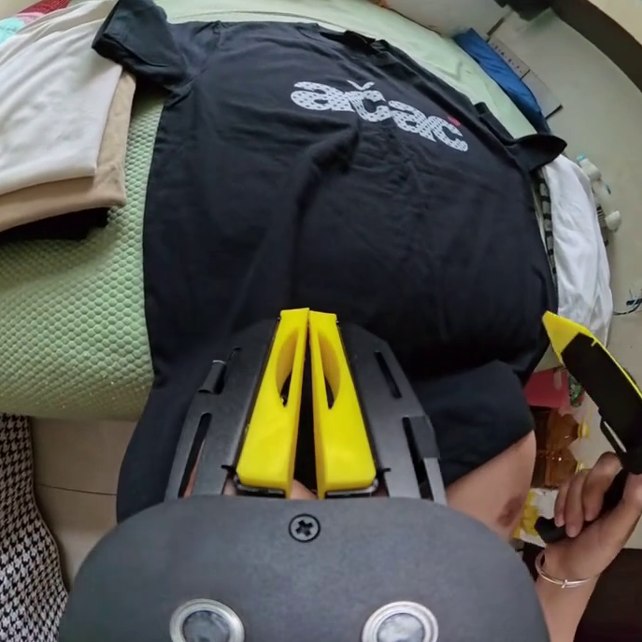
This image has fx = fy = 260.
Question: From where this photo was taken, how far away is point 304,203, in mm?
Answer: 266 millimetres

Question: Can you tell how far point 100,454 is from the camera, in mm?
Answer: 548 millimetres

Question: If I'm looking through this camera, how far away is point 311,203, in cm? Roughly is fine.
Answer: 27 centimetres

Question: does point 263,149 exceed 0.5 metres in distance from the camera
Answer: nope

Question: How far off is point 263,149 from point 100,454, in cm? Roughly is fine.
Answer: 89 centimetres

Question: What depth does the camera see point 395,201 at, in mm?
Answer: 309 millimetres

